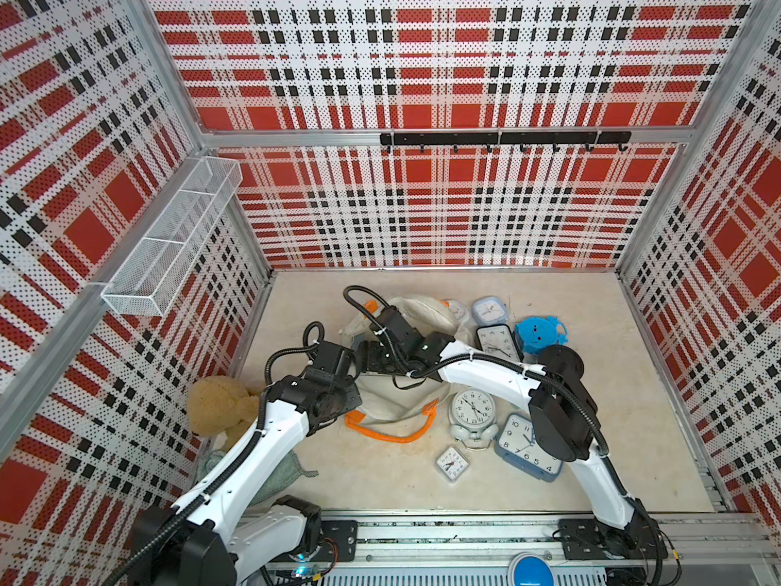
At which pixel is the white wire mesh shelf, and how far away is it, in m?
(150, 282), 0.694 m
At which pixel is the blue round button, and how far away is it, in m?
(530, 574), 0.690 m
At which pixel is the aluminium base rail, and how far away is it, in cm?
(397, 555), 74.3 cm
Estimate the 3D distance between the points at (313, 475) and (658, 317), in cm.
101.4
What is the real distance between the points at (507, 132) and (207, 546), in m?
0.937
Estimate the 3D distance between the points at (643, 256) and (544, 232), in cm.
31.1
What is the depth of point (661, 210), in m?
1.047
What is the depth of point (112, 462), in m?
0.672
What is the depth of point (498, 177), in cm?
103.0
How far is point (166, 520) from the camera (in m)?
0.398
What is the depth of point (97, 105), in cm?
64.9
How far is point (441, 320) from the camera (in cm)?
84.1
